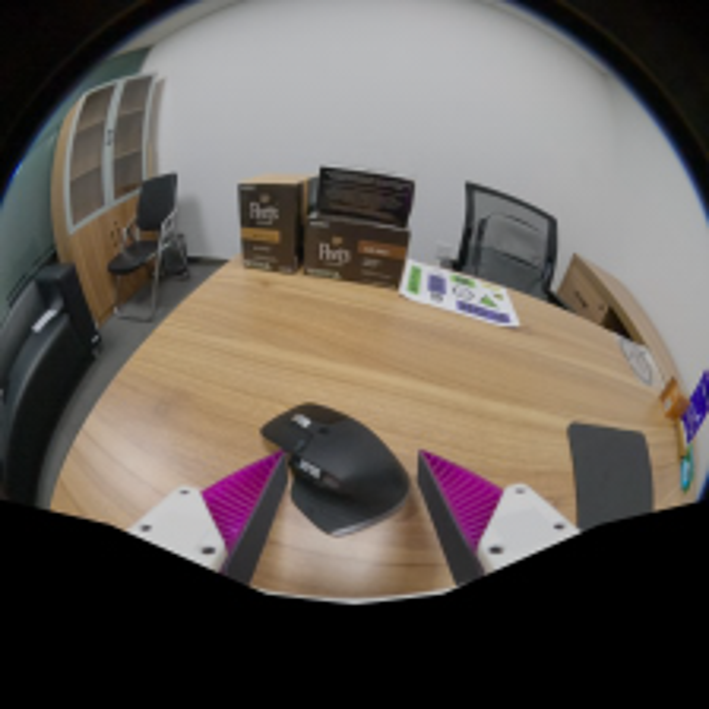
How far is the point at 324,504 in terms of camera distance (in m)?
0.180

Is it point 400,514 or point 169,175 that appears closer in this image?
point 400,514

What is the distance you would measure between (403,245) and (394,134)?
1.263m

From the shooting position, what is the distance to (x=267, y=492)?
0.371 ft

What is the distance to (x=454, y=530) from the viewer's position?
0.084 metres

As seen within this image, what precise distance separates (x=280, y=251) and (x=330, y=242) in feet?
0.264

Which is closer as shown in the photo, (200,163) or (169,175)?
(169,175)

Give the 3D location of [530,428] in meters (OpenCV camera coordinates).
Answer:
(0.193, 0.083, 0.252)

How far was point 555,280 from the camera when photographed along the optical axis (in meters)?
1.395

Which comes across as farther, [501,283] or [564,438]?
[501,283]

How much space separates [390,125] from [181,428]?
1.574 meters

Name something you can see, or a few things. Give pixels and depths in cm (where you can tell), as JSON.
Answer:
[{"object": "dark grey computer mouse", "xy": [340, 466], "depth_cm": 17.2}, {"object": "cabinet", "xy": [106, 144]}, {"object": "wooden table", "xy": [381, 349], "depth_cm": 31.5}, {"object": "black mouse mat", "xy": [609, 466]}]

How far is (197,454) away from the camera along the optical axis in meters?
0.198

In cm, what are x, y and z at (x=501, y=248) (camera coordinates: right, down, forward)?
(47.4, -33.9, 75.9)

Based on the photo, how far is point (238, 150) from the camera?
1.259 m

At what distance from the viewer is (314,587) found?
0.137 metres

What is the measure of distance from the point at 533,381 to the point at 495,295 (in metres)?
0.200

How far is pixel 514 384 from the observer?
11.70 inches
